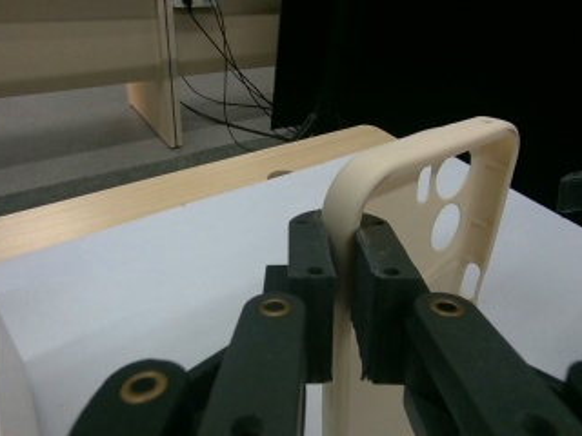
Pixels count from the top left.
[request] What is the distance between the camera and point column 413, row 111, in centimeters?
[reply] 126.6 cm, roughly.
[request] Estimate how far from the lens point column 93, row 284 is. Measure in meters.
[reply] It's about 0.343 m away.
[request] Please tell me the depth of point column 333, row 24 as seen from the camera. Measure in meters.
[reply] Point column 333, row 24 sits about 1.344 m away.
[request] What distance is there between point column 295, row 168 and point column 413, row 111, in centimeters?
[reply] Roughly 84.9 cm in a straight line.
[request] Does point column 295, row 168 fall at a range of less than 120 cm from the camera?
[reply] yes
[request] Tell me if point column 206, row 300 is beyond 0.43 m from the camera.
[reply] no
